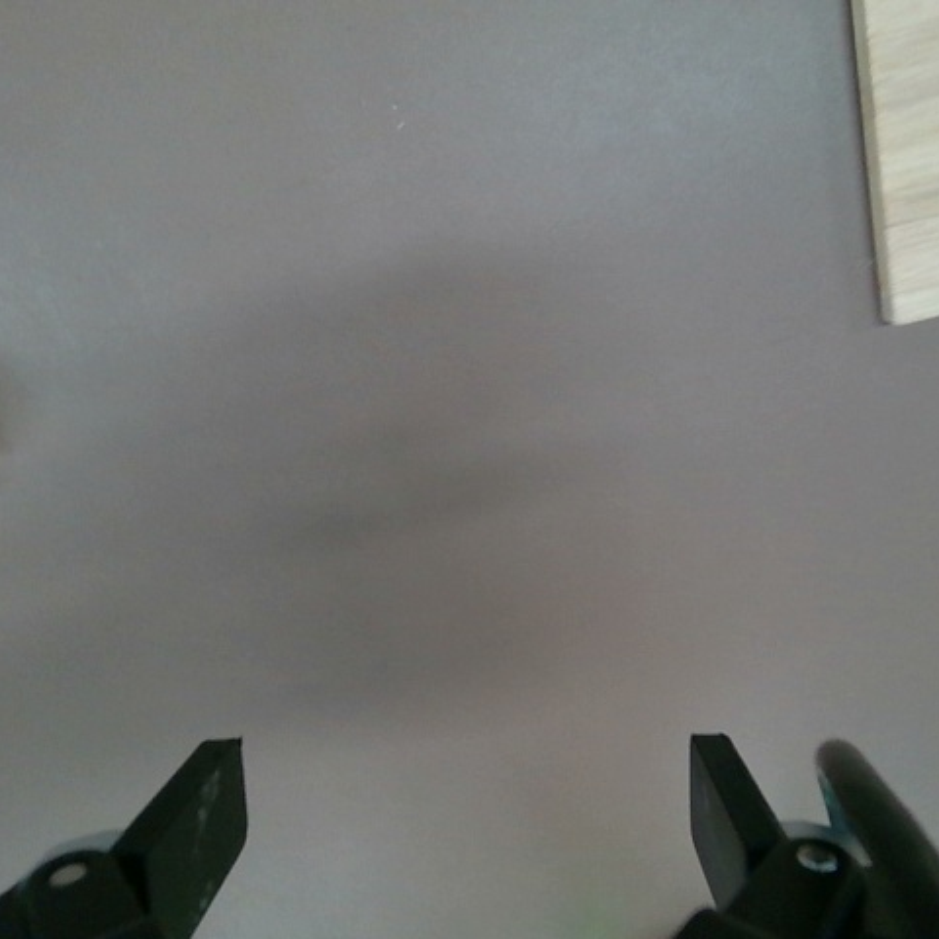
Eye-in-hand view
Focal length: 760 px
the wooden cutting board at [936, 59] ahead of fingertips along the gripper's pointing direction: 9.4 in
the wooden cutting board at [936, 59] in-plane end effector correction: Right 8.8 in, up 9.5 in
